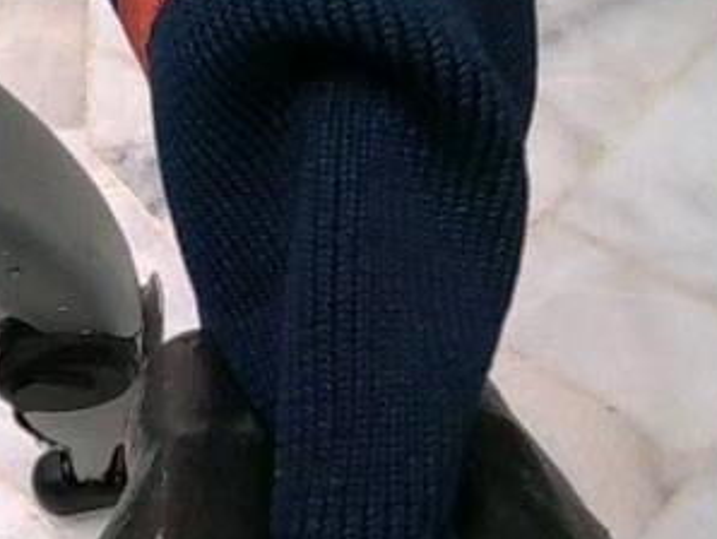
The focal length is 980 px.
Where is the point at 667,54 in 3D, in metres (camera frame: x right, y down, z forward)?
(0.317, -0.222, 1.090)

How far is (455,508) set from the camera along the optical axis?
0.064m

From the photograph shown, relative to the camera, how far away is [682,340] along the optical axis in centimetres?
93.1

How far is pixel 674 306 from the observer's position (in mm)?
947

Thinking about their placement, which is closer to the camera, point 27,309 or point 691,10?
point 27,309

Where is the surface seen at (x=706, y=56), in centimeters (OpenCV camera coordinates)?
(35.4, -21.8, 108.8)

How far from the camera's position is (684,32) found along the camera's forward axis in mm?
1104

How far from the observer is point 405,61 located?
0.242ft

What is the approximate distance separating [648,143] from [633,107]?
46 millimetres

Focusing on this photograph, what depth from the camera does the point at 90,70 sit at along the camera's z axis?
1.054 meters

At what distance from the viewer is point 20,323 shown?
46.2 cm

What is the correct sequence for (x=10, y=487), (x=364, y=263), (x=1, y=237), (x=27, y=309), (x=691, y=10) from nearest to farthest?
(x=364, y=263) → (x=1, y=237) → (x=27, y=309) → (x=10, y=487) → (x=691, y=10)

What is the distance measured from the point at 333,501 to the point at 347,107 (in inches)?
1.09

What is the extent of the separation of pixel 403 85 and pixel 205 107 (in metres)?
0.014

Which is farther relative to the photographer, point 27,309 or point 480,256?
point 27,309

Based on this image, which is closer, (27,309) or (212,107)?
(212,107)

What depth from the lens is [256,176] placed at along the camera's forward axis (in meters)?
0.071

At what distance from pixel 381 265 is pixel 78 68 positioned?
1061 mm

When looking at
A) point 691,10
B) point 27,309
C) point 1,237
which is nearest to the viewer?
point 1,237

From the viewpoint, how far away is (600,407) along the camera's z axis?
899mm

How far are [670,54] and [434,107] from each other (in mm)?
1084

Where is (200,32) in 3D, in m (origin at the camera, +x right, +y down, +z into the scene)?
(-0.012, -0.018, 0.075)
